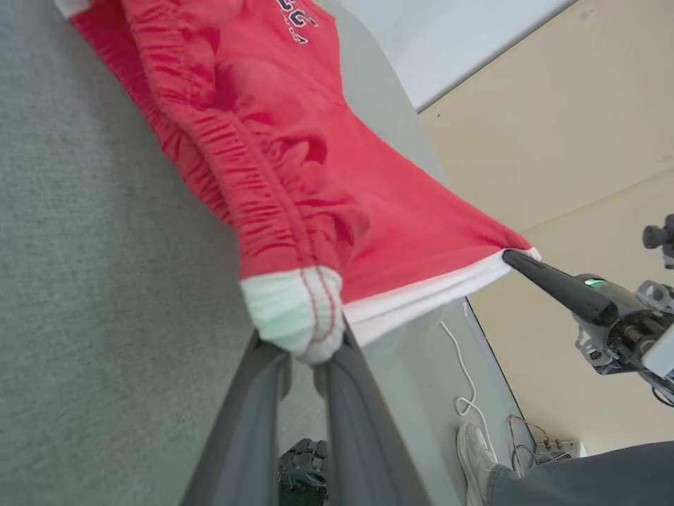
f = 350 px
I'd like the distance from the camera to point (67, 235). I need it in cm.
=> Close to 10.5 centimeters.
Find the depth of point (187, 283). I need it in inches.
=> 5.3 inches from the camera.
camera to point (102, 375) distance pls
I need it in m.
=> Approximately 0.104 meters.
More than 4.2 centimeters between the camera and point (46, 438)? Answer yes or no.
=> Yes.
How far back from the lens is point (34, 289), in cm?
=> 9.5 centimeters, roughly.
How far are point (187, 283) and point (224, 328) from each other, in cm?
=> I get 2.5 centimeters.
